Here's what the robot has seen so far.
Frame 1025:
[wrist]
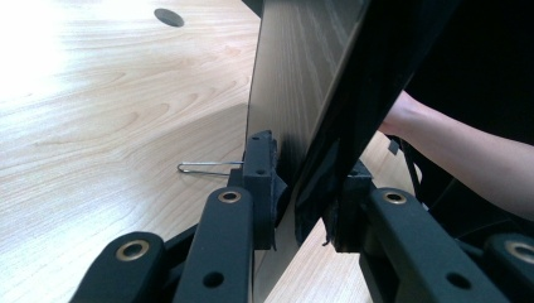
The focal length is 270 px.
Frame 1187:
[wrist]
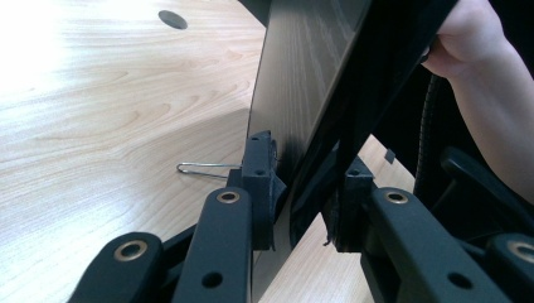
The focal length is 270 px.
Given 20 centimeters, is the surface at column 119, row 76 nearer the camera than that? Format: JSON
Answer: {"value": false}
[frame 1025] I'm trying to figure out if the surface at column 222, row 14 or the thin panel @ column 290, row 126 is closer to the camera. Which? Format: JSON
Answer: {"value": "thin panel @ column 290, row 126"}
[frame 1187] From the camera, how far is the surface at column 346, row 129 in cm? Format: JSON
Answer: {"value_cm": 6.9}
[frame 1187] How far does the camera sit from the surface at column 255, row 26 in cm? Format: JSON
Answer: {"value_cm": 61.3}
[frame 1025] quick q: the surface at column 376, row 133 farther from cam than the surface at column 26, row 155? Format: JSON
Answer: {"value": true}
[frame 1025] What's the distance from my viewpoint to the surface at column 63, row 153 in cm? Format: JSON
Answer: {"value_cm": 24.3}
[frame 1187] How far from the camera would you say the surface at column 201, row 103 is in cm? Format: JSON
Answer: {"value_cm": 37.2}
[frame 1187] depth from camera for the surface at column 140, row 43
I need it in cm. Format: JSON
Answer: {"value_cm": 38.3}
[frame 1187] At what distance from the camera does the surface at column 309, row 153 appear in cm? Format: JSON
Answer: {"value_cm": 7.6}
